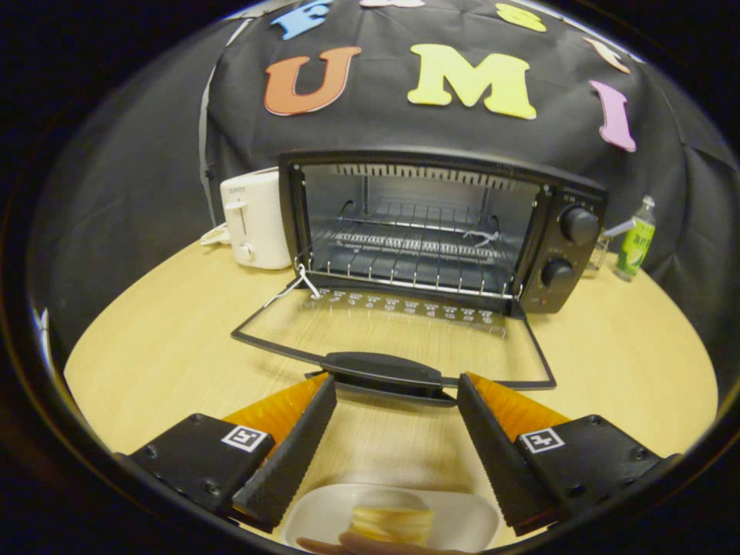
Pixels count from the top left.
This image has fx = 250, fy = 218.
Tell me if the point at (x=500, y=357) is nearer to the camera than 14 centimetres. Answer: No
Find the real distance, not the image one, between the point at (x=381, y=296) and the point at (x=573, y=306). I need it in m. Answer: 0.265
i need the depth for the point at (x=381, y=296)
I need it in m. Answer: 0.303
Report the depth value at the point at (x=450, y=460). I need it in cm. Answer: 12.3
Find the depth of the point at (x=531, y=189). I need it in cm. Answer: 17.7
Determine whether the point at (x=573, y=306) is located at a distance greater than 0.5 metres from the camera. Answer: No
